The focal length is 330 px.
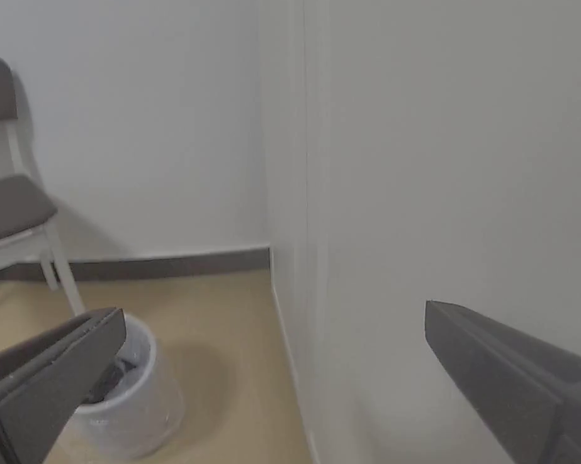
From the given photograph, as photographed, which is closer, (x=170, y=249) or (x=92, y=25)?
(x=92, y=25)

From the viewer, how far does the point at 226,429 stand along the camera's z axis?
2.196 ft

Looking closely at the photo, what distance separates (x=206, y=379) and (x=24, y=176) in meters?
0.711

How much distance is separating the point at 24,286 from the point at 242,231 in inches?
32.72

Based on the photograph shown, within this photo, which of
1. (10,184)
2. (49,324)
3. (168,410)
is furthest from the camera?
(49,324)

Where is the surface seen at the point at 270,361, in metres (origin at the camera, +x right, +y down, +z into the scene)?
(-0.048, 0.330, 0.831)

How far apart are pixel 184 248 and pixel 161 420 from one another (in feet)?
1.905

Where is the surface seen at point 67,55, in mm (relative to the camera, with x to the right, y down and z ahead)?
(-613, -448, 674)

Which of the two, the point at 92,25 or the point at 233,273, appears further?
the point at 233,273

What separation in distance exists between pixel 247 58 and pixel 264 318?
2.412 feet

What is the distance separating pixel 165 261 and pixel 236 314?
0.303 m

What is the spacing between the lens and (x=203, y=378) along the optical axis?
77.9cm

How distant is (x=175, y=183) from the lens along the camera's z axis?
924mm

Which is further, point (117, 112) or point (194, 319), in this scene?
point (194, 319)

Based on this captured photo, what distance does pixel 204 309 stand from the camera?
38.70 inches

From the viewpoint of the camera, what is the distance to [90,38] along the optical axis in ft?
2.185

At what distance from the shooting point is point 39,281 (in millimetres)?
1014

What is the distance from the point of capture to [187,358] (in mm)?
828

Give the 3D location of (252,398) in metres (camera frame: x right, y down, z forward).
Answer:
(-0.081, 0.388, 0.737)

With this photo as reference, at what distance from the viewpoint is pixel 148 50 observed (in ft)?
2.358

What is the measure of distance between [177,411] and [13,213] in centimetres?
51.6

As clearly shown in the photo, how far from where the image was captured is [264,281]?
1.096 meters

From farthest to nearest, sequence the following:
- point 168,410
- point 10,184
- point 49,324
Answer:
point 49,324 > point 10,184 > point 168,410
